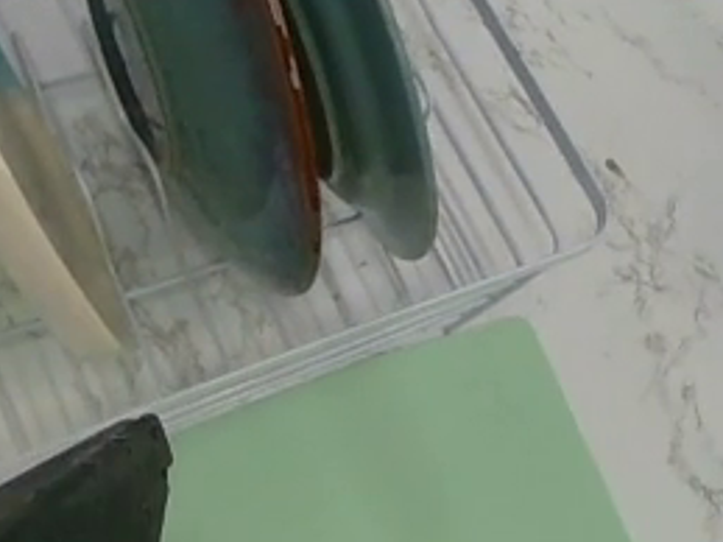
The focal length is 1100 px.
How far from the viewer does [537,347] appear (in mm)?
546

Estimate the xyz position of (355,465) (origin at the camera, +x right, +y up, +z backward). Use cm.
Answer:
(-0.2, -8.8, -49.6)

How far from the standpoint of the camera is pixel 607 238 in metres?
0.587

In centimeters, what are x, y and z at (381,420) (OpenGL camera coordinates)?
(1.0, -6.9, -50.8)

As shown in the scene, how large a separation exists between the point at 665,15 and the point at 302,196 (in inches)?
15.60

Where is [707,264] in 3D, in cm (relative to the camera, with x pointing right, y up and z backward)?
(19.4, 0.4, -59.7)

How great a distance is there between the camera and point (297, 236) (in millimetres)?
382

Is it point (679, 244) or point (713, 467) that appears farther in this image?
point (679, 244)

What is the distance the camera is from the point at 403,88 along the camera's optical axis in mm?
352

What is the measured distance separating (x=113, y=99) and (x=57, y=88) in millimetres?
26

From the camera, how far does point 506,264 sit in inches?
22.18

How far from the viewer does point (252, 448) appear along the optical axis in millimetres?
489

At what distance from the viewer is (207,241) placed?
1.449ft

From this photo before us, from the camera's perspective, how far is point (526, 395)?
20.97 inches

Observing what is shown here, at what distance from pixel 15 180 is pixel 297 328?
21.5cm

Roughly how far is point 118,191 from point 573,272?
9.11 inches

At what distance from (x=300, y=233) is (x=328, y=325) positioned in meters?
0.148

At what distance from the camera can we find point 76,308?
1.124 ft

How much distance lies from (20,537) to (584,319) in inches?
18.79
